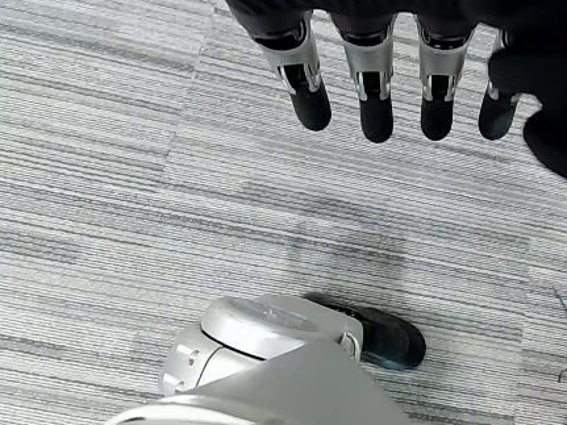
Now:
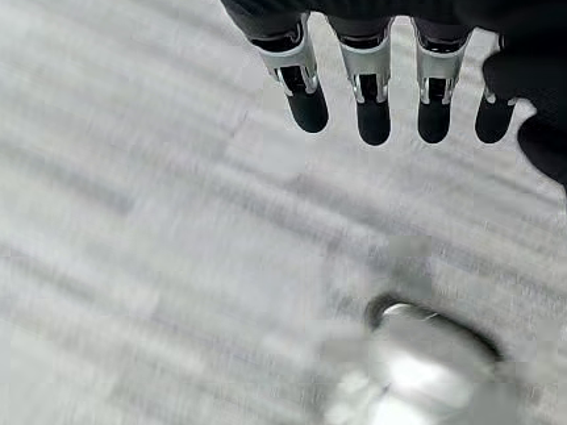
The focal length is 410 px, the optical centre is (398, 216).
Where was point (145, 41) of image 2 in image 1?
[41, 78]
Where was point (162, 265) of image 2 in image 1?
[128, 305]
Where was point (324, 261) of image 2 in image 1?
[290, 260]
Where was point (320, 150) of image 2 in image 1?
[262, 154]
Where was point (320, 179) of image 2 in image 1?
[269, 183]
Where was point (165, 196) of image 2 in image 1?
[111, 236]
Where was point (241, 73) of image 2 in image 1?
[157, 91]
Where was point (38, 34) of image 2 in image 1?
out of view
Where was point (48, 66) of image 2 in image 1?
out of view
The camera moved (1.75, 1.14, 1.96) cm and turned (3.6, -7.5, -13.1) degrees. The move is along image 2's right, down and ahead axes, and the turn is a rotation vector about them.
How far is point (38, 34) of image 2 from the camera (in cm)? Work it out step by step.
Same point in image 1: out of view, so can't triangulate
Estimated depth ≈ 60.3 cm
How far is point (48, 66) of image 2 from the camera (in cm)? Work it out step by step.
Same point in image 1: out of view, so can't triangulate
Estimated depth ≈ 59.5 cm
